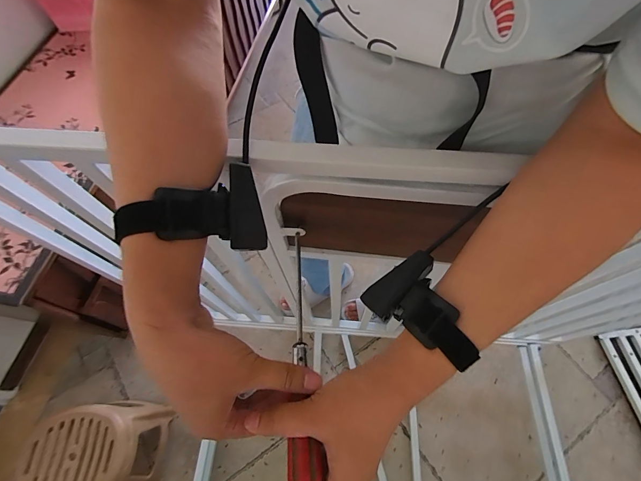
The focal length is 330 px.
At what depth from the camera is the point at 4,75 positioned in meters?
0.938

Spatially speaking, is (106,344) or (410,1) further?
(106,344)

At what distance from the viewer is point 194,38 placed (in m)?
0.251

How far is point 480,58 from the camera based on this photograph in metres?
0.191

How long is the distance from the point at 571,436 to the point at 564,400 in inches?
4.06

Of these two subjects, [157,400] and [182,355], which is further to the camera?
[157,400]

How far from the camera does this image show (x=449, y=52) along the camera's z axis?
18.9 cm

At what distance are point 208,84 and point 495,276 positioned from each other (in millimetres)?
252

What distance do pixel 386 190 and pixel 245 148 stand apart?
139 mm

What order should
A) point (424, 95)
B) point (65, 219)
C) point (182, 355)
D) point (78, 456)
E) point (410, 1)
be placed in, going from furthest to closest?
point (78, 456) → point (65, 219) → point (424, 95) → point (182, 355) → point (410, 1)

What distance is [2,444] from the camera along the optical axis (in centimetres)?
94.9

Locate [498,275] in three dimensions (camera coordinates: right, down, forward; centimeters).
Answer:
(12.7, 2.5, 22.7)

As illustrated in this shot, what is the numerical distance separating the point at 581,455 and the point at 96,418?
1.364 m

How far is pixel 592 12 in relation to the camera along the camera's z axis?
15.5 cm

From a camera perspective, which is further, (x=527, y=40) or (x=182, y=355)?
(x=182, y=355)

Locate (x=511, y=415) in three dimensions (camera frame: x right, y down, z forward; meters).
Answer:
(0.595, 0.543, 0.974)

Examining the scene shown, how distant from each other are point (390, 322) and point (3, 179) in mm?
826

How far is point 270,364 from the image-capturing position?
0.831ft

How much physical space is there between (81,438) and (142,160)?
90.6cm

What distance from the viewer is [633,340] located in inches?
41.26

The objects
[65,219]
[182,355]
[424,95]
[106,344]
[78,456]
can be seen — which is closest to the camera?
[182,355]

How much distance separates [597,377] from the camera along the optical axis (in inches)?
40.69

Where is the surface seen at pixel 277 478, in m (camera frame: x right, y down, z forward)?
(-0.122, 0.691, 0.935)
